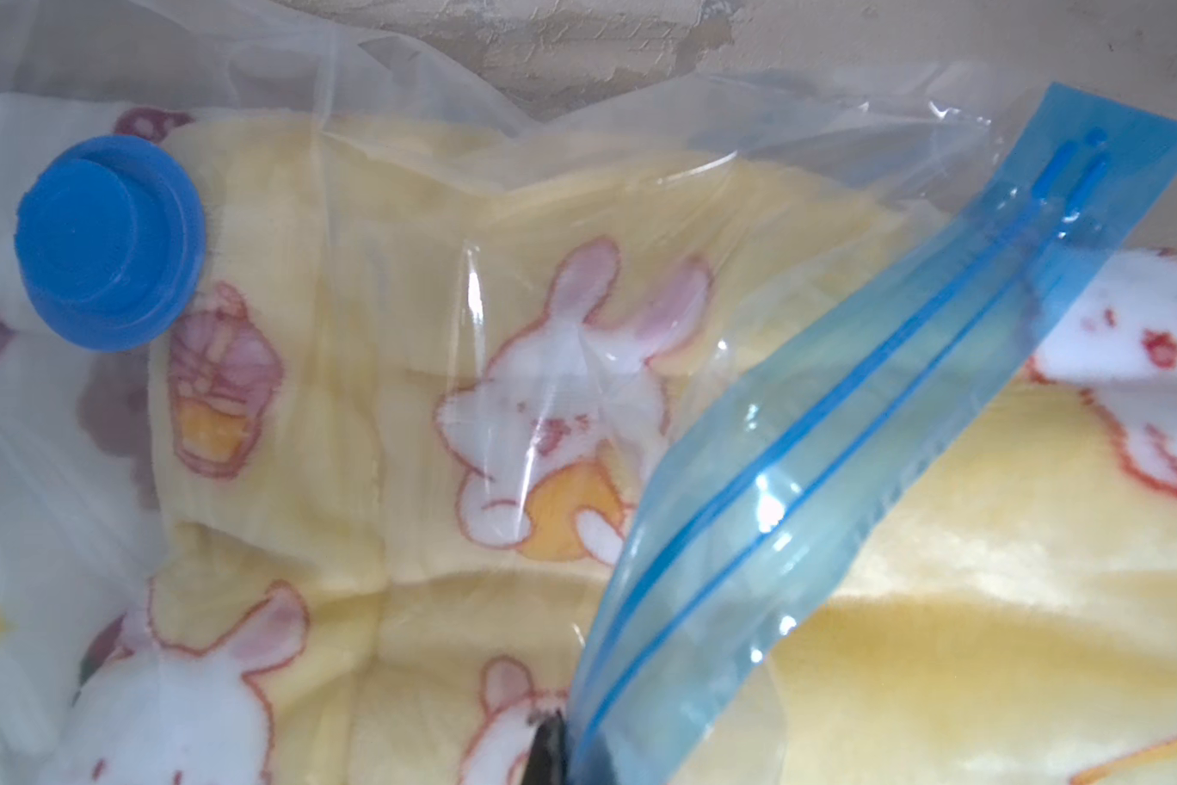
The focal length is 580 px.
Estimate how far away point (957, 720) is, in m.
0.13
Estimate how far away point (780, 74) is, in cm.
28.0
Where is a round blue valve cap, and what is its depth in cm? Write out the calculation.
Pixel: (106, 243)
Edge pixels: (39, 315), (184, 170)
Size in the image = sqrt((184 - 39)**2 + (315 - 170)**2) = 205 px
Physical size ~ 6.2 cm
Depth = focal length * physical size / size in the image = 580 * 6.2 / 205 = 17.5 cm
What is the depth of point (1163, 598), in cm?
12.0
